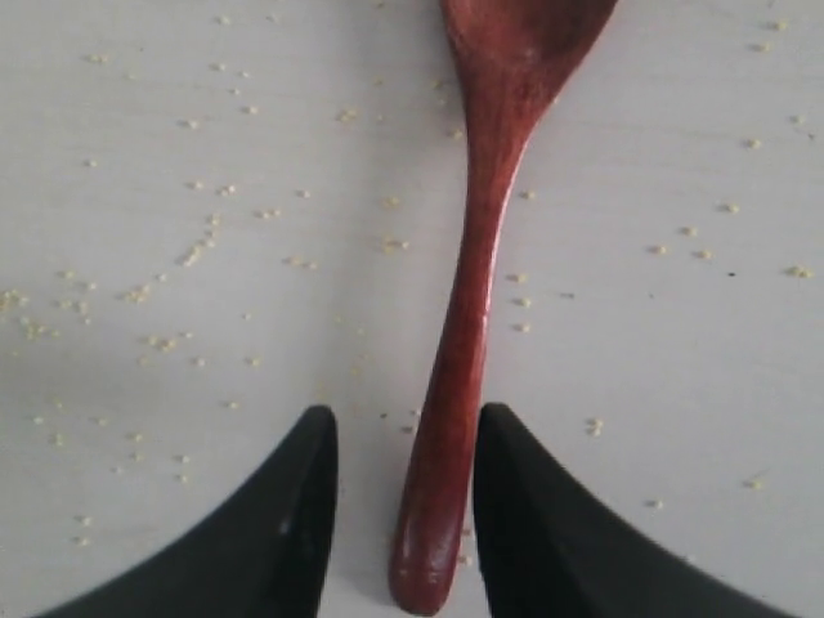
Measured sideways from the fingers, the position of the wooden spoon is 2.4 cm to the right.
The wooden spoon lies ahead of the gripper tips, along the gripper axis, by 4.4 cm.
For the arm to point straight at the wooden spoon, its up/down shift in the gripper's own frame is 7.1 cm up.
